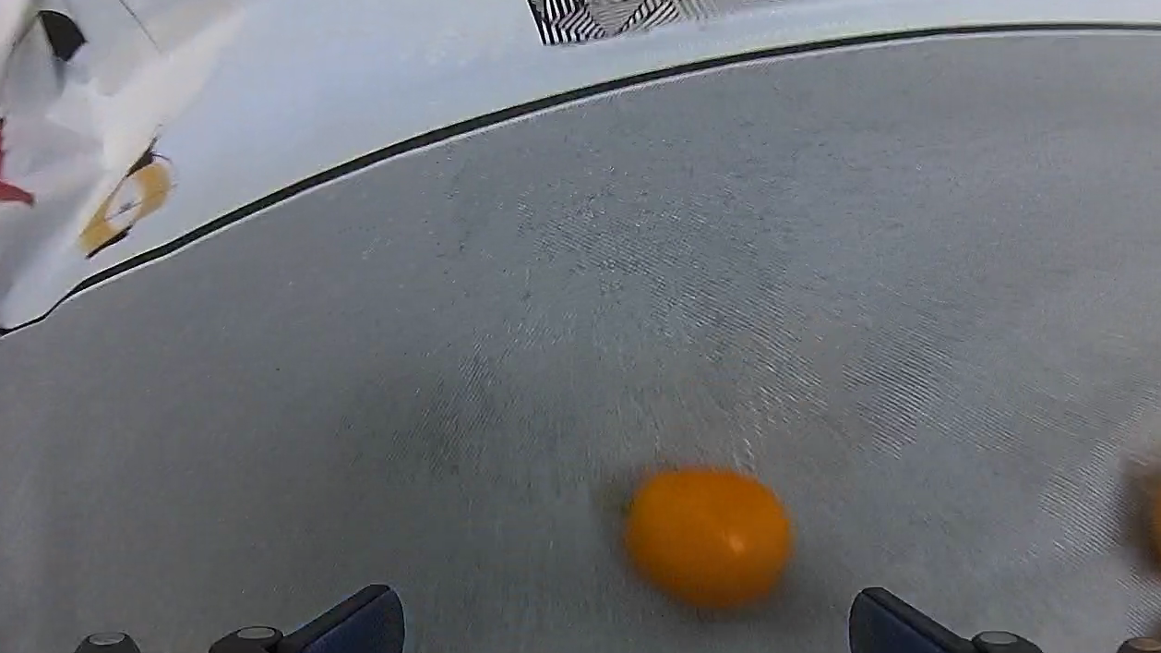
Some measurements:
The real-world width of the small orange kumquat at <709, 536> is close to 0.040 m.
